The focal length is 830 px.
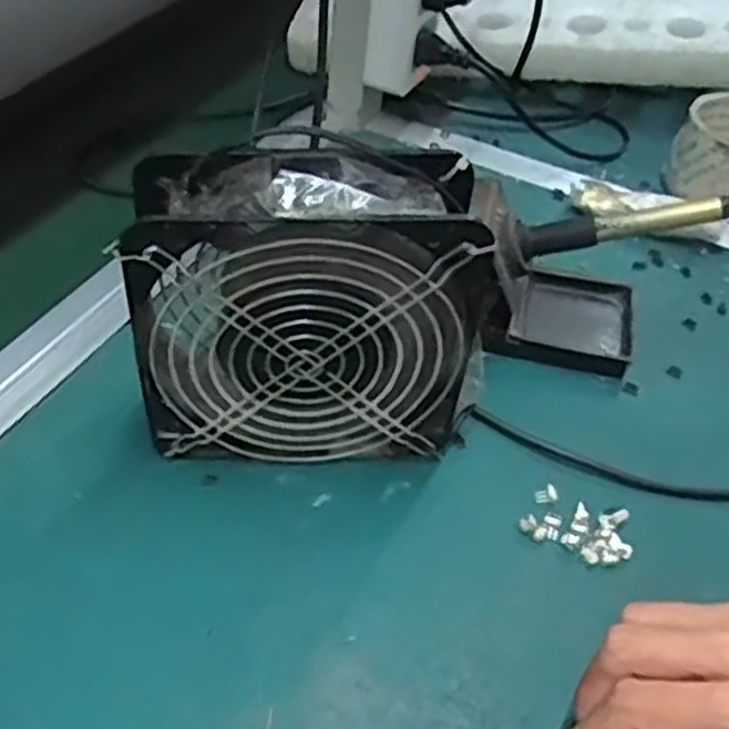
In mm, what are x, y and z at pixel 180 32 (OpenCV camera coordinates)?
(-150, -269, 668)

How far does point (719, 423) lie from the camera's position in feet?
1.533

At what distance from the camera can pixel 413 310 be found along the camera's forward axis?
1.164ft

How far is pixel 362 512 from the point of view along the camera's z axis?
40.6 cm

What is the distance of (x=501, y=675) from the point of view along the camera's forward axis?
357 mm

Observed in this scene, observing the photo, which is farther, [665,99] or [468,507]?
[665,99]

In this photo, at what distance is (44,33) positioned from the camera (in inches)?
25.39

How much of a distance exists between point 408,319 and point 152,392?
0.406 ft

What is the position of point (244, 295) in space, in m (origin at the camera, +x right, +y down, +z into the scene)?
(-0.050, -0.029, 0.341)

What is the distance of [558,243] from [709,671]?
23.6 cm

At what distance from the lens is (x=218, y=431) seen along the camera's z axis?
1.310 ft

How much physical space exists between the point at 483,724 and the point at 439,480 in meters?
0.122

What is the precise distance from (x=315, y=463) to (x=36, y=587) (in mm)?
145

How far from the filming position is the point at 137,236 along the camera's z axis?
12.58 inches

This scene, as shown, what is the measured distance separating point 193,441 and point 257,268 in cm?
11.4

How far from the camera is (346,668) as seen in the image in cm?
35.1

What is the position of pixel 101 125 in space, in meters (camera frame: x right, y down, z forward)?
(-0.228, -0.207, 0.707)

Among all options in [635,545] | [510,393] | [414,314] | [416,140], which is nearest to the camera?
[414,314]

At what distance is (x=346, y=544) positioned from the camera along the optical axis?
392 millimetres

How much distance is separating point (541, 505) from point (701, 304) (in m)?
0.204

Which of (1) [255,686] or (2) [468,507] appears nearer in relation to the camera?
(1) [255,686]

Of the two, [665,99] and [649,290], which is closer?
[649,290]

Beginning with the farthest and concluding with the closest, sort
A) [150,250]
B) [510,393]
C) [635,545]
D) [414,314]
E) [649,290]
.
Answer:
[649,290], [510,393], [635,545], [414,314], [150,250]
